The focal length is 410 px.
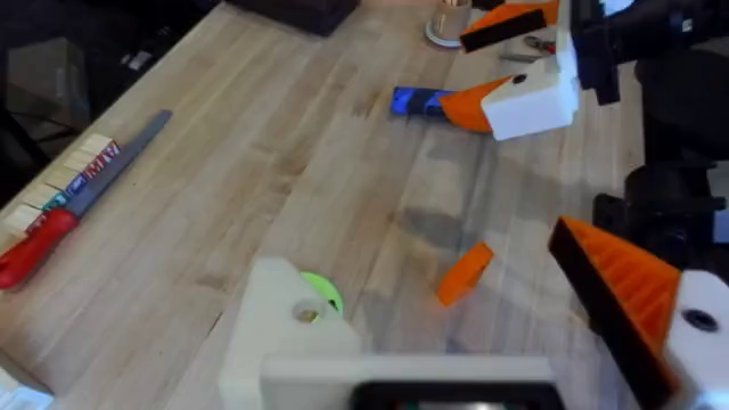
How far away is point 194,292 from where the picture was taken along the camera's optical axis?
1.523 ft

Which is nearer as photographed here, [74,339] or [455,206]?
[74,339]

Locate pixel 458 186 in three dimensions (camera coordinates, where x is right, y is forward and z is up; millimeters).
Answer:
(133, 569, 32)

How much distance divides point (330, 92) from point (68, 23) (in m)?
2.34

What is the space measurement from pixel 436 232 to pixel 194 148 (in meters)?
0.36

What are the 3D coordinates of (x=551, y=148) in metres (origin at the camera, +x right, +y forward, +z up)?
(0.285, 0.620, 0.091)

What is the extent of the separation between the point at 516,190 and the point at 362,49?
1.226ft

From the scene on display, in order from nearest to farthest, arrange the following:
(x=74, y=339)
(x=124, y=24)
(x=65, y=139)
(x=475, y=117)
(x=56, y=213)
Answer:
(x=475, y=117) → (x=74, y=339) → (x=56, y=213) → (x=65, y=139) → (x=124, y=24)

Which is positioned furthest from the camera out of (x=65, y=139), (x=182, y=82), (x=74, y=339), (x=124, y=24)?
(x=124, y=24)

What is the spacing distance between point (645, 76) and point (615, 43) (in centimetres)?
51.1

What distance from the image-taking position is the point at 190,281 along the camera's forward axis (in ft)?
1.55

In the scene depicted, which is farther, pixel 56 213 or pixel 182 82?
pixel 182 82

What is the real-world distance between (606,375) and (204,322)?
42.6cm

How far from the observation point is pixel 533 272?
1.631 ft

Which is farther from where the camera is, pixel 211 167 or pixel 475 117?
pixel 211 167

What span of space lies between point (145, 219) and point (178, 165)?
90 millimetres

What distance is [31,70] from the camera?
184.4 centimetres

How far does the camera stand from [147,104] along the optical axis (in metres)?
0.64

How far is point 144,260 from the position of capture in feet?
1.59

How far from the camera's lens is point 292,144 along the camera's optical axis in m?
0.60

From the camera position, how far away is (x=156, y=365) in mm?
418

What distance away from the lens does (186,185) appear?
0.55 meters

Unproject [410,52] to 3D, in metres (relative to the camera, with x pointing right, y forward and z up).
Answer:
(0.088, 0.741, 0.279)
